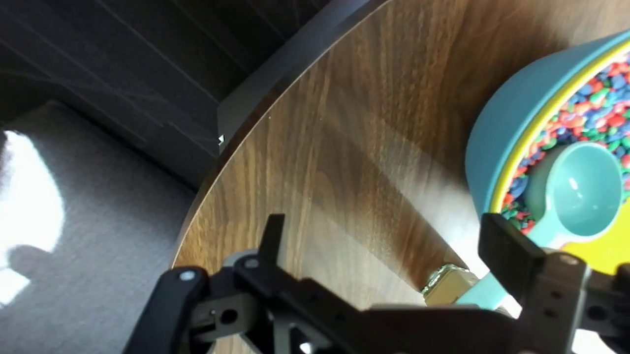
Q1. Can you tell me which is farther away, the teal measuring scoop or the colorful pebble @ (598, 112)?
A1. The teal measuring scoop

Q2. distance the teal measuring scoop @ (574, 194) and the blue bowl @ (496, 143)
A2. Approx. 8.4 cm

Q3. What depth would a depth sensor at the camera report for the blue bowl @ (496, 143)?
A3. Approx. 19.9 cm

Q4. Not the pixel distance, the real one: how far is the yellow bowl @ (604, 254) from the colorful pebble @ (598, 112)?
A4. Approx. 12.8 cm

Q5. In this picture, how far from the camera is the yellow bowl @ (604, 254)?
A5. Approx. 27.1 cm

